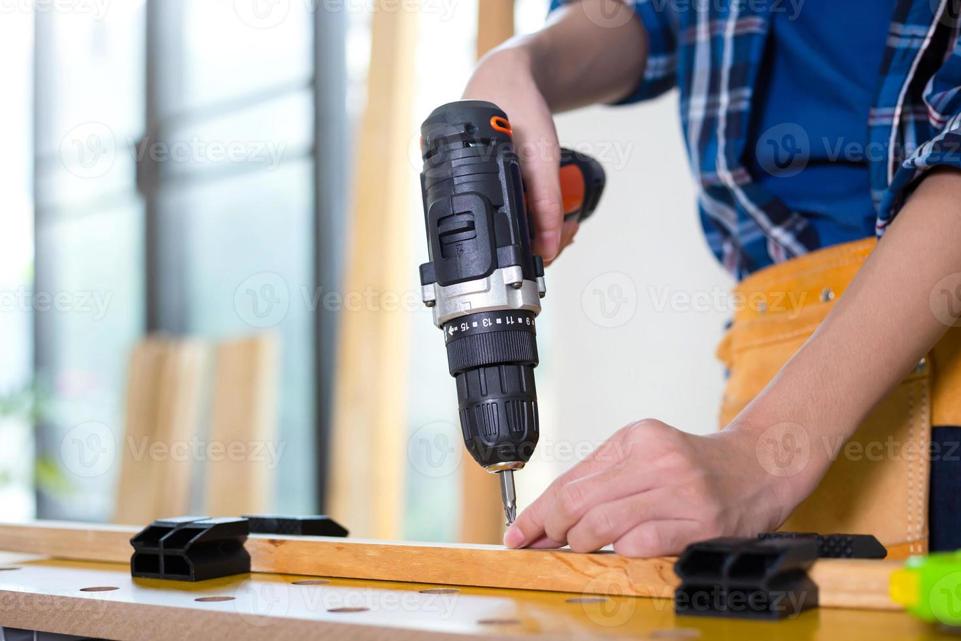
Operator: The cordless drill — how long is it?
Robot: 9.6 in
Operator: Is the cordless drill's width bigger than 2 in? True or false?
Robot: true
